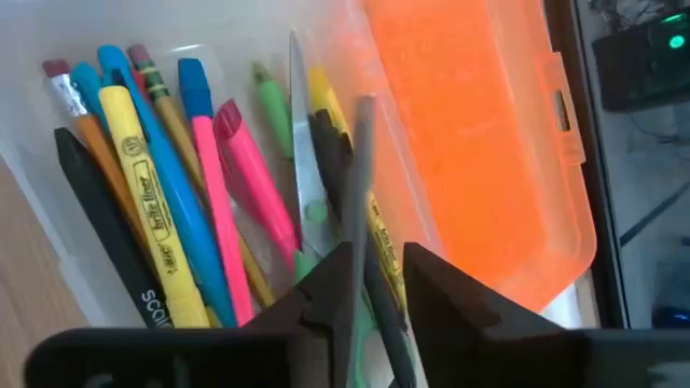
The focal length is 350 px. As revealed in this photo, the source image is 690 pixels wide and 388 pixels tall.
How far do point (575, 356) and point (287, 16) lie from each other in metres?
0.169

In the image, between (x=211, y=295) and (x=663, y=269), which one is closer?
(x=211, y=295)

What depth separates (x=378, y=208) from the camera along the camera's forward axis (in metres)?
0.172

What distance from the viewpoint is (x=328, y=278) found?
0.079 metres

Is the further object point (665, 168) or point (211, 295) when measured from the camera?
point (665, 168)

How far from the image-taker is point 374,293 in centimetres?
16.1

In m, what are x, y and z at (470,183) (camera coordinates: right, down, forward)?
(0.083, -0.009, 0.232)

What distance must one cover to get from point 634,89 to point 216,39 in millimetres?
2728

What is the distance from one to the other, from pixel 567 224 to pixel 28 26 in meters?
0.309

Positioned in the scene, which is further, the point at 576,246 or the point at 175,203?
the point at 576,246

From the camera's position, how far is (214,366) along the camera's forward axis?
1.41 inches

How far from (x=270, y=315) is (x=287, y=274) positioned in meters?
0.090

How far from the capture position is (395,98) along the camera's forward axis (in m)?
0.199

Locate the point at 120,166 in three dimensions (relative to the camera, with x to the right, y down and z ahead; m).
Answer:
(-0.077, -0.010, 0.118)

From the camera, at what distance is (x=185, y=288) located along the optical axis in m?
0.122

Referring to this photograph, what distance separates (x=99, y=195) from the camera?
0.384ft

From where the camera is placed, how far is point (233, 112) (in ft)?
0.465
